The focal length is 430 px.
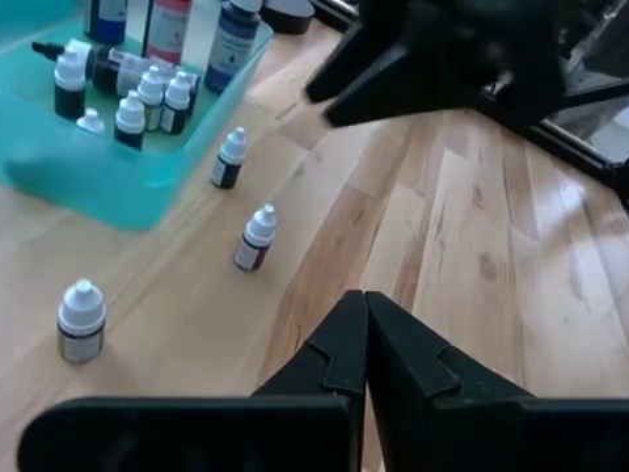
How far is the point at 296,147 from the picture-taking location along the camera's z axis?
40.9cm

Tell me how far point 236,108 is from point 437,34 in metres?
0.26

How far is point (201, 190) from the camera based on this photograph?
31.8 centimetres

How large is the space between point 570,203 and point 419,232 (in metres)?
0.33

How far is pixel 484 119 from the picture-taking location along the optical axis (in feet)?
2.26

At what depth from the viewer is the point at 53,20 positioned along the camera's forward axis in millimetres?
400

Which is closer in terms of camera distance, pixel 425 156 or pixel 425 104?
pixel 425 104

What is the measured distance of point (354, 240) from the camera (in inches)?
13.58

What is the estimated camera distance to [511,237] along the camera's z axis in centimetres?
45.0

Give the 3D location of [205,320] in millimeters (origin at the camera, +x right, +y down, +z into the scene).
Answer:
(-62, 48, 244)

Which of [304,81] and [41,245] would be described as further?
[304,81]

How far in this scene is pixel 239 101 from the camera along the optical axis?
16.47 inches

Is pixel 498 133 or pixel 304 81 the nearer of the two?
pixel 304 81

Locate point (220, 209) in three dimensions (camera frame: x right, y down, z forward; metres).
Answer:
(-0.068, -0.019, 0.312)

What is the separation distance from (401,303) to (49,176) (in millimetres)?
243

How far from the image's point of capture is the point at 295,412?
0.112 feet

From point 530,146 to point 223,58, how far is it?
0.54 m

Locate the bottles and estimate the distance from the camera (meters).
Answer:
(257,236), 0.265 meters
